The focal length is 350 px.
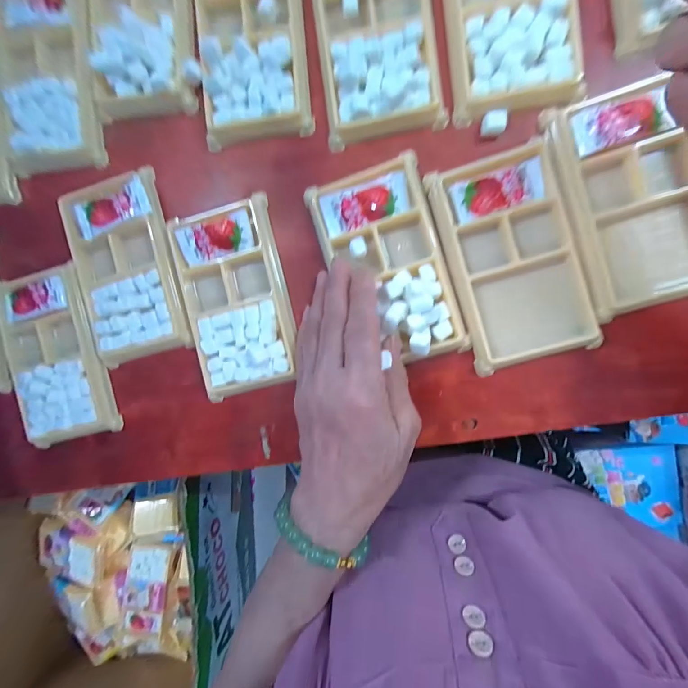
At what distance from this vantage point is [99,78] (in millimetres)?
256

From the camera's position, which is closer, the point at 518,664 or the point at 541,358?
the point at 518,664

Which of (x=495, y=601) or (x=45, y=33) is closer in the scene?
(x=495, y=601)

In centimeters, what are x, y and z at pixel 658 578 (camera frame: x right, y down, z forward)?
(16.8, 12.5, 18.4)

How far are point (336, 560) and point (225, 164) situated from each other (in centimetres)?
27.9

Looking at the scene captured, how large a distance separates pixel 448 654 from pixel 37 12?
1.682 feet

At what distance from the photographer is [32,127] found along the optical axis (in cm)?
26.5

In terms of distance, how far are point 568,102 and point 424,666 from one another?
13.44 inches

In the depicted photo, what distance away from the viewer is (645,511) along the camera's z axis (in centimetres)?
60.5

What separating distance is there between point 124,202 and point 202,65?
111 mm

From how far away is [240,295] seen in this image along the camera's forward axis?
25.6cm

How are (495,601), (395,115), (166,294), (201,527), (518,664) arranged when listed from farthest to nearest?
(201,527), (166,294), (395,115), (495,601), (518,664)

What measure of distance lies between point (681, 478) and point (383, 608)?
688mm

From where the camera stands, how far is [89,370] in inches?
10.59

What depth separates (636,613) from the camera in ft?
0.561

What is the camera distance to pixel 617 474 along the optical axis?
23.97 inches

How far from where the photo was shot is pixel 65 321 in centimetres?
27.0

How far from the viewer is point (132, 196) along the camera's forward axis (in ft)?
0.839

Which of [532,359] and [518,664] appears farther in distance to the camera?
[532,359]

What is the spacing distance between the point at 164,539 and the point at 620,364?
642 millimetres

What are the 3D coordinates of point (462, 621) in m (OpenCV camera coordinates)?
(0.069, 0.162, 0.203)

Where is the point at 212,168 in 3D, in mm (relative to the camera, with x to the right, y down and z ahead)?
(-99, -132, 259)

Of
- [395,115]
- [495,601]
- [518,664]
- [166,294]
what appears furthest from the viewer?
[166,294]
